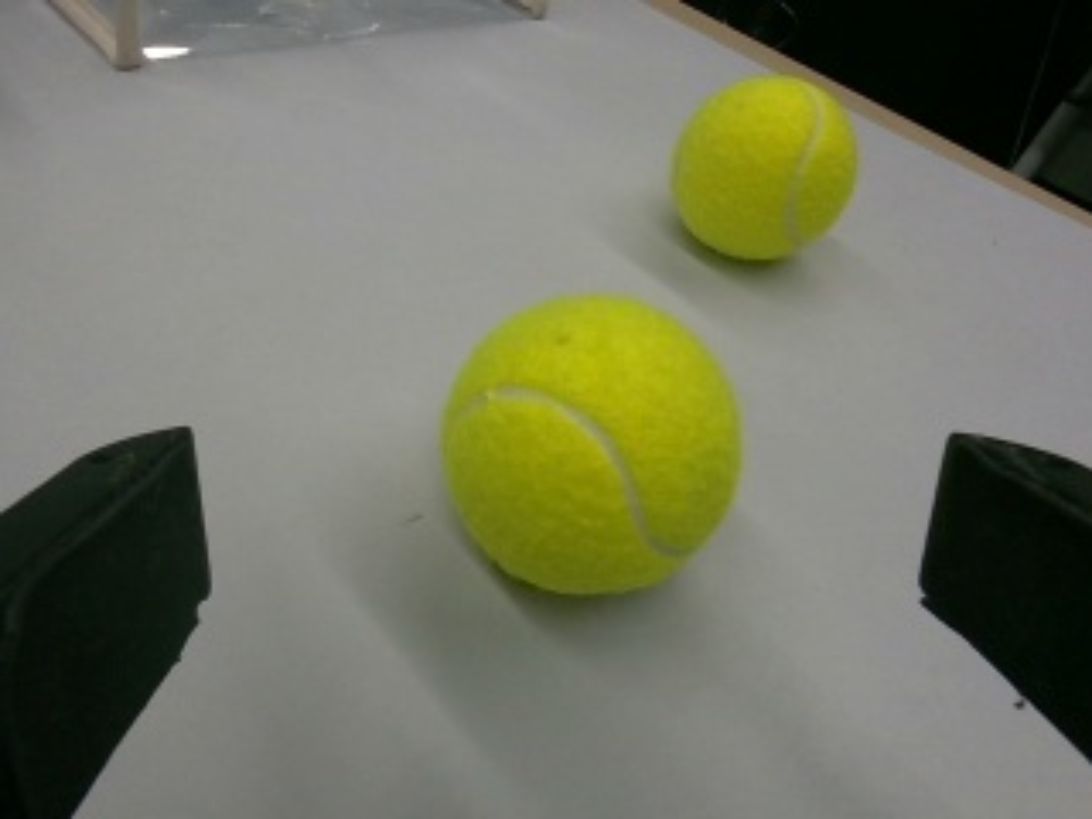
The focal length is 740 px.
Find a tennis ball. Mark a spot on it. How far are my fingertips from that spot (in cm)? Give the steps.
Where the fingertips would meet: at (559, 452), depth ≈ 11.2 cm
Tennis ball: at (588, 421), depth ≈ 13.8 cm
Ahead = object depth - fingertip depth = 13.8 - 11.2 = 2.6 cm
Right of the fingertips ≈ 0.7 cm
Down from the fingertips ≈ -0.4 cm
Straight-line distance = √(ahead² + right² + down²) = √(2.6² + 0.7² + (-0.4)²) = 2.7 cm
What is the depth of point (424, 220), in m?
0.278
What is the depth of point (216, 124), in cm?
29.9
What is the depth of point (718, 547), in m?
0.197
